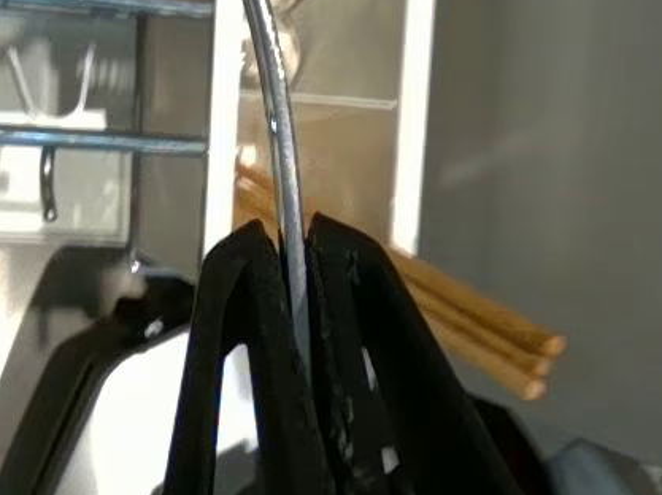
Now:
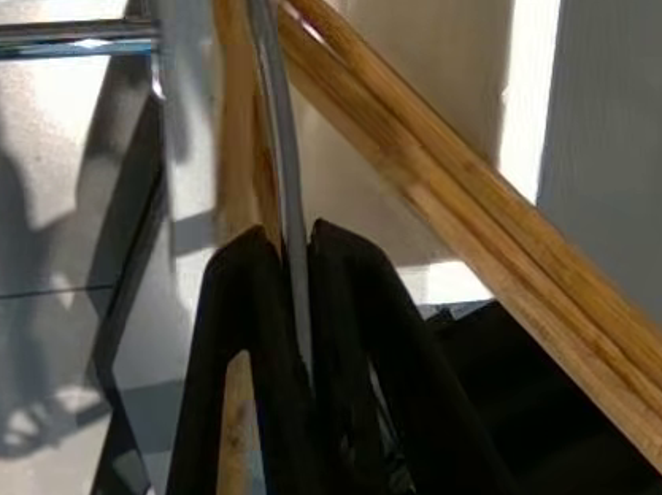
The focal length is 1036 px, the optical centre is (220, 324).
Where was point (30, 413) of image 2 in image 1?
out of view
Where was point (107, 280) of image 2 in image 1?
out of view
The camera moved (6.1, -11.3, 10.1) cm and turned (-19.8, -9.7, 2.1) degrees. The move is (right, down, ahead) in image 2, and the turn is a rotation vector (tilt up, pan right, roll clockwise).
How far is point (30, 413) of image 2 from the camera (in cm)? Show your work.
In image 1: out of view, so can't triangulate
Depth by eye ≈ 91.3 cm
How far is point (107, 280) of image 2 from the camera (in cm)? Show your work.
In image 1: out of view, so can't triangulate
Depth by eye ≈ 86.6 cm
